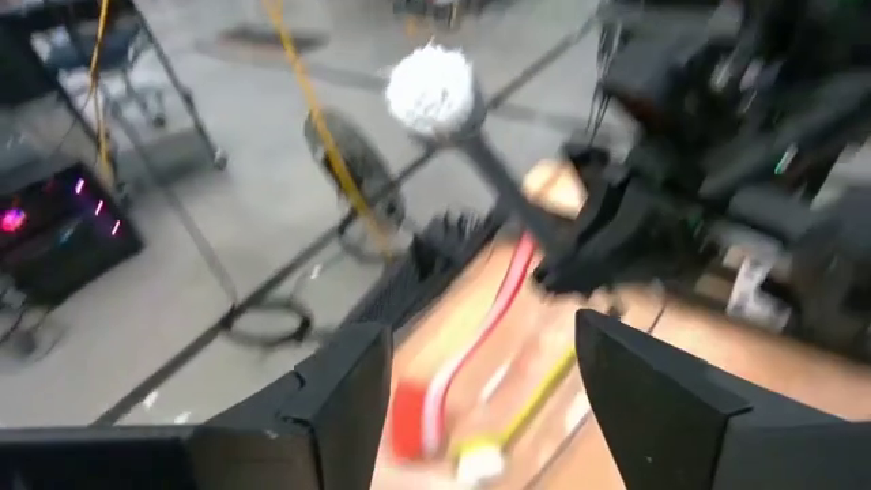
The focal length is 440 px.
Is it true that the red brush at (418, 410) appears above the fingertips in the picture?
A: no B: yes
A
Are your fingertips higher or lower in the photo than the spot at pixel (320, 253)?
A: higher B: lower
B
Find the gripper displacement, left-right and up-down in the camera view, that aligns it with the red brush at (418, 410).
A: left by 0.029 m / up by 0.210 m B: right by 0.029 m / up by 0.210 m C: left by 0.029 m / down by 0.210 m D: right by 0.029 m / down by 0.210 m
C
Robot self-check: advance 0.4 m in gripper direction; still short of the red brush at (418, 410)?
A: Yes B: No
B
